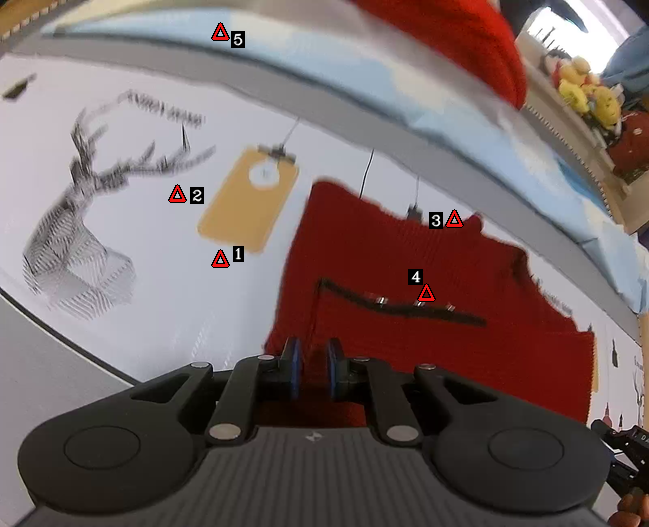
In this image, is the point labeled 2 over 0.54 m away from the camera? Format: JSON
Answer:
{"result": false}
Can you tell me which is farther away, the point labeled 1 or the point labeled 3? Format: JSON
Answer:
{"result": "point labeled 3"}
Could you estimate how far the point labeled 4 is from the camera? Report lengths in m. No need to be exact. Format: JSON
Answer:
{"result_m": 0.26}
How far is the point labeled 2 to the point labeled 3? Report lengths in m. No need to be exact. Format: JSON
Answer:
{"result_m": 0.32}
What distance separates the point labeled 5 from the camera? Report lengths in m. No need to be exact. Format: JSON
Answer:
{"result_m": 0.34}
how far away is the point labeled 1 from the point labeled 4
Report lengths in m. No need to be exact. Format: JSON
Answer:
{"result_m": 0.18}
